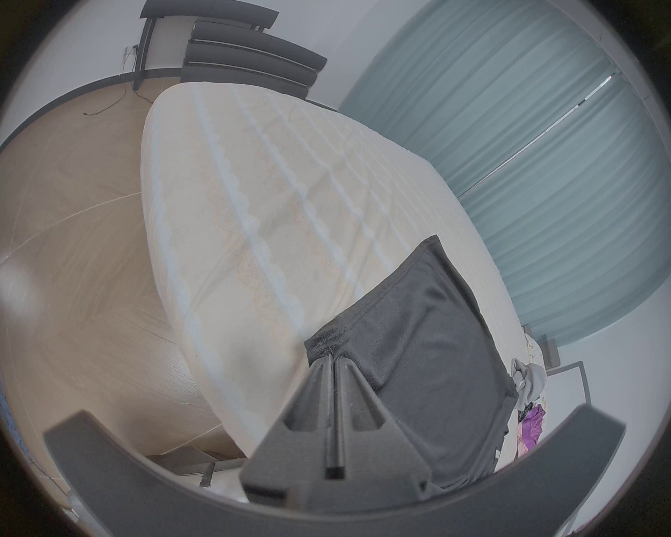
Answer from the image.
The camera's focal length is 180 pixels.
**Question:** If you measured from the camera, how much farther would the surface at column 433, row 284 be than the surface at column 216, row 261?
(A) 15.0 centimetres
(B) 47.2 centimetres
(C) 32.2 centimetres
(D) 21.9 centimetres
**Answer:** A

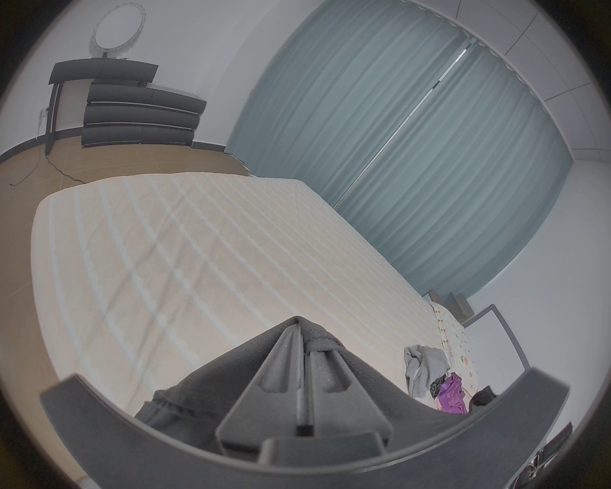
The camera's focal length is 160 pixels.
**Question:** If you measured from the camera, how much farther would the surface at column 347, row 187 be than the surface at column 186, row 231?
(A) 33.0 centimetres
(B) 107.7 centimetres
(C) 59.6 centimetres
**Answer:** B

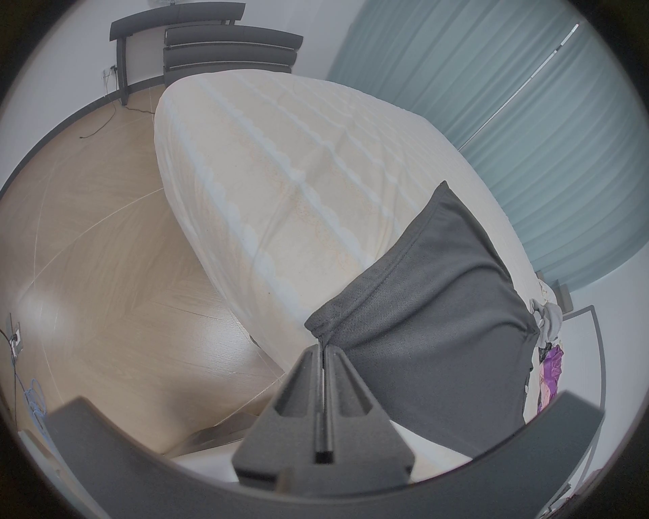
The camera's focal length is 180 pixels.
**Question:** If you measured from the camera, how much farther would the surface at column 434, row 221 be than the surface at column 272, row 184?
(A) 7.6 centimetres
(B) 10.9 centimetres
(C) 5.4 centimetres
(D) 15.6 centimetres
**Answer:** A

